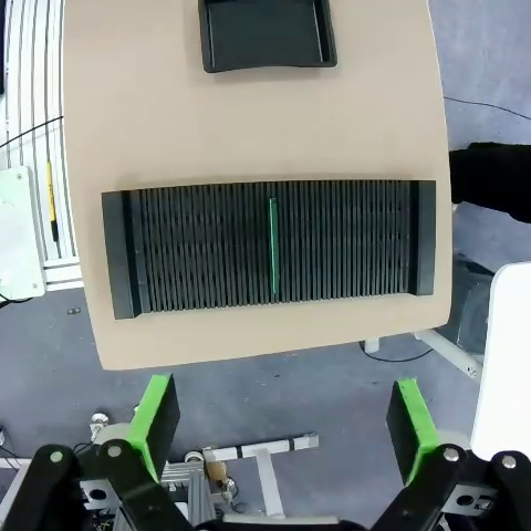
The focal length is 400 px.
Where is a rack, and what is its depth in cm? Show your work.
Pixel: (189, 249)
Opposite edges: (264, 182), (274, 303)
Apparent size = √((274 - 264)² + (303 - 182)²) = 121 px
Physical size ≈ 17.6 cm
Depth = focal length · physical size / apparent size = 400 · 17.6 / 121 = 58.2 cm
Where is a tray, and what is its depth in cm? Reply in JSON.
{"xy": [267, 33], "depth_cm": 51.3}
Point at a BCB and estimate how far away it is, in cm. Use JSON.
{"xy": [273, 247], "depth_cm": 56.3}
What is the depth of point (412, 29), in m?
0.54
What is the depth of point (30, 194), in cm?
62.2
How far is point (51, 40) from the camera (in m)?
0.57
